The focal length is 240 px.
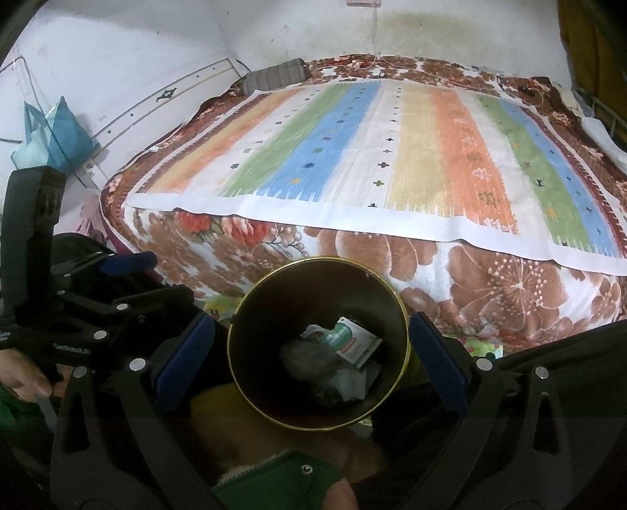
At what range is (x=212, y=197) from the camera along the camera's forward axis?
45.6cm

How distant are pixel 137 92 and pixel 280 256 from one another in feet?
4.039

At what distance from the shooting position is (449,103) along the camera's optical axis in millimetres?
589

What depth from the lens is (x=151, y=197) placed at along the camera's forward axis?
540 millimetres

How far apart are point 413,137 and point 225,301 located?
665 mm

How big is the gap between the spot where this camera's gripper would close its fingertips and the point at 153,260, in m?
0.174

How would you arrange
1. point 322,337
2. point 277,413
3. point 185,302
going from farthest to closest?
1. point 322,337
2. point 277,413
3. point 185,302

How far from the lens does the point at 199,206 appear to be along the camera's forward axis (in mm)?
449

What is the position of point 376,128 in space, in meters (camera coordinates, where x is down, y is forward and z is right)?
(-0.286, 0.514, 0.156)

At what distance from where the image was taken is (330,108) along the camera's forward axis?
66.8cm

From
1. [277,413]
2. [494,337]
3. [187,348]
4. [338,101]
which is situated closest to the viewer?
[187,348]

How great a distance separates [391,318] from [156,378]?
360 mm

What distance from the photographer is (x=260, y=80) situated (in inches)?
42.32

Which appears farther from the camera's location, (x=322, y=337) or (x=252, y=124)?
(x=252, y=124)

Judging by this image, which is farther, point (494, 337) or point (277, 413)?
point (494, 337)

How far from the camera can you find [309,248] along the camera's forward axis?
0.364 metres

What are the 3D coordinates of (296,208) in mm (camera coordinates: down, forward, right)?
(-63, 375, -23)

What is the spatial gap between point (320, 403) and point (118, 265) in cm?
44.5

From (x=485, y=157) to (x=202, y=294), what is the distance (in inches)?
37.36

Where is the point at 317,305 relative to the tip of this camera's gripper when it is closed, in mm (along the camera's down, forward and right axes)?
(76, 338, 11)

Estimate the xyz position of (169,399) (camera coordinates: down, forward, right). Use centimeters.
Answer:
(5.4, 6.2, -5.1)

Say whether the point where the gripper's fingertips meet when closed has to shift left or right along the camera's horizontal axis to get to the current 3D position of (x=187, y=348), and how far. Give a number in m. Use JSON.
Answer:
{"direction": "left", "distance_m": 0.050}

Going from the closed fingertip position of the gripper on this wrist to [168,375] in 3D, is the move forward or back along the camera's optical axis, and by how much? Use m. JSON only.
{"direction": "back", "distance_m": 0.064}

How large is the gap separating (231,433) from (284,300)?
24.3 cm

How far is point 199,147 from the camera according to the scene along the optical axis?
69.0 centimetres

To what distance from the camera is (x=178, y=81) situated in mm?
966
